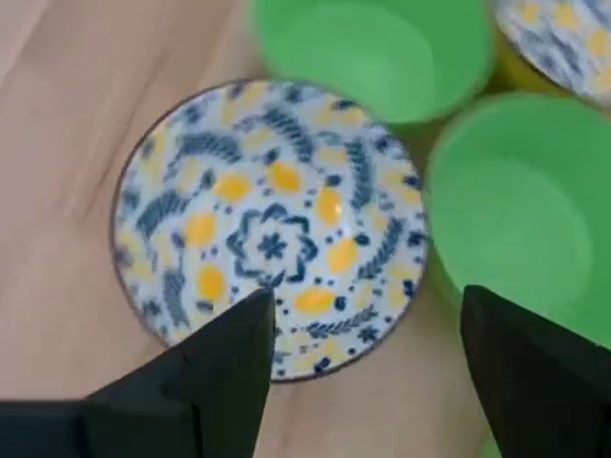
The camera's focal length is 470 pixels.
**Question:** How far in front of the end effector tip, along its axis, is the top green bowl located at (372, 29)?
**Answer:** 8.0 inches

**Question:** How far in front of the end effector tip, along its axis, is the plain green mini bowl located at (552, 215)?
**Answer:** 5.5 inches

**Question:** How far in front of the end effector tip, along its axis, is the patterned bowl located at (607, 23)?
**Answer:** 8.0 inches

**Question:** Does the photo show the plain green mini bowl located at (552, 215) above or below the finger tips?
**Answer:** Above

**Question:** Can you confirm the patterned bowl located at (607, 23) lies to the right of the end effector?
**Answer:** Yep

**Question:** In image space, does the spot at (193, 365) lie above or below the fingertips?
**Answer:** Below

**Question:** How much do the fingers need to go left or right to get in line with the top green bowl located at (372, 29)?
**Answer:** 0.8 inches right

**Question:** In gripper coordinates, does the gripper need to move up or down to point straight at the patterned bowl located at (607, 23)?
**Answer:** Up

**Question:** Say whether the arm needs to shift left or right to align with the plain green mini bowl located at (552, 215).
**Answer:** Right

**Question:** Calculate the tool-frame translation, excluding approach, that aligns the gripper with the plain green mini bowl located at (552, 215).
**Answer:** 4.5 inches right, 1.0 inches down

